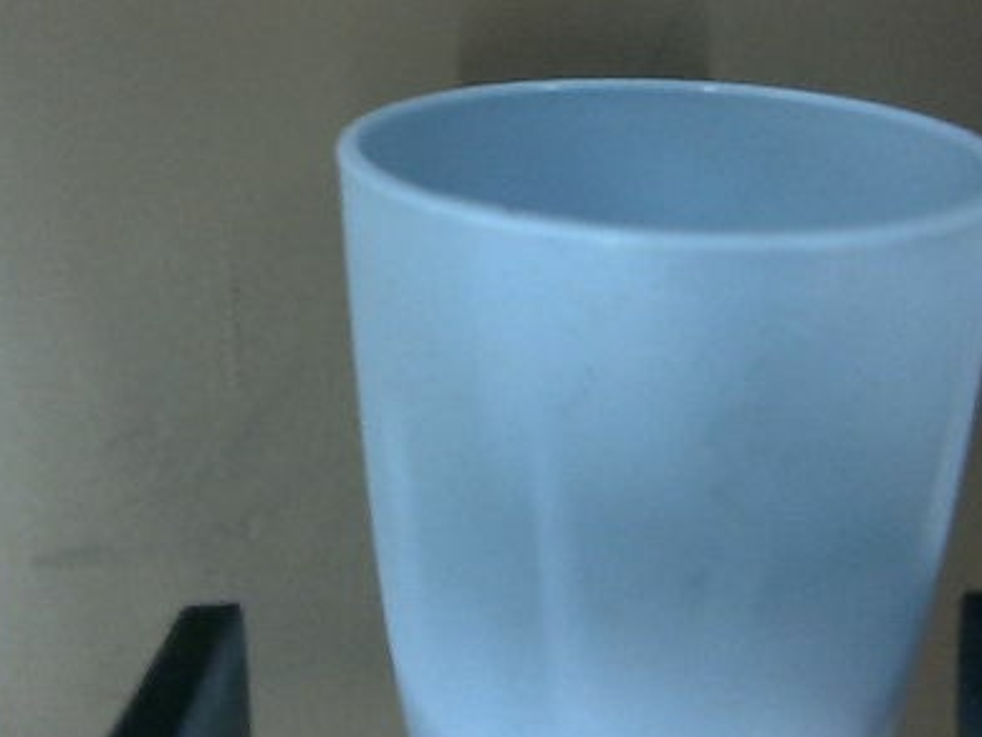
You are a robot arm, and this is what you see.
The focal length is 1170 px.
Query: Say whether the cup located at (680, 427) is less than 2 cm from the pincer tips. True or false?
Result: false
